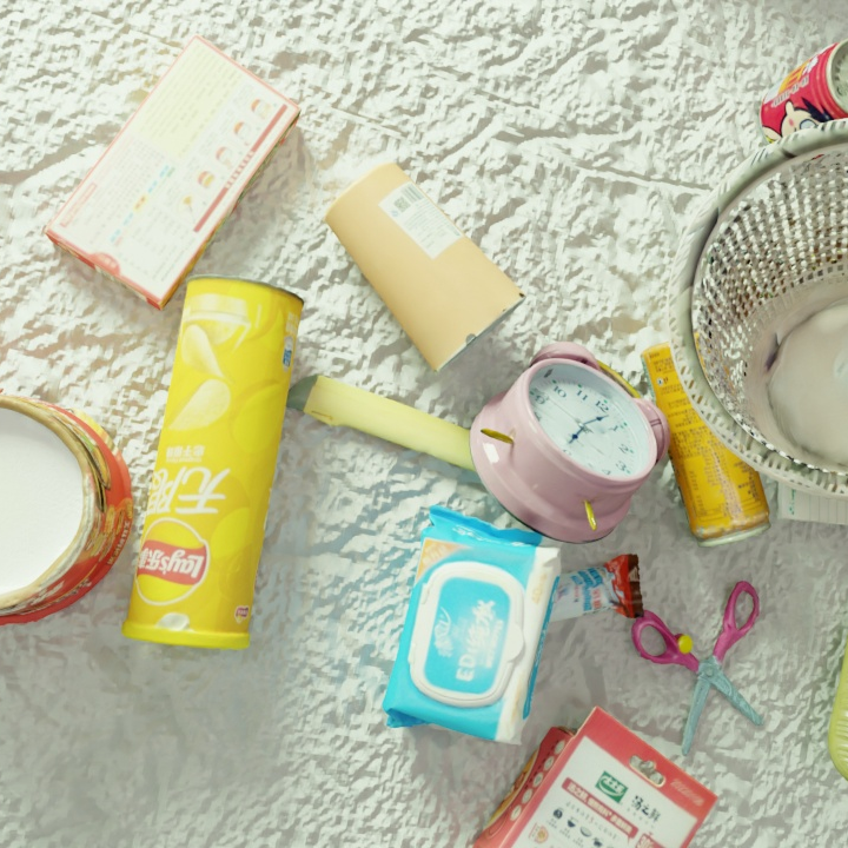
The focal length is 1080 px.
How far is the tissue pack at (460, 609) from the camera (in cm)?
67.9
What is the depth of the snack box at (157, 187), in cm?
66.6
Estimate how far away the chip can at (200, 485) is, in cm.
64.1
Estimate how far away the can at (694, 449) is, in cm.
76.3
